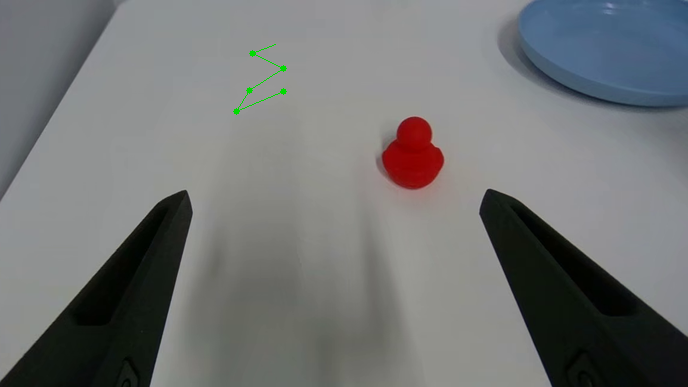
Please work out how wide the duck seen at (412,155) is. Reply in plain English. About 4.2 cm, judging by the image.
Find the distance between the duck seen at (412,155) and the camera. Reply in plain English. Its depth is about 28.4 cm.
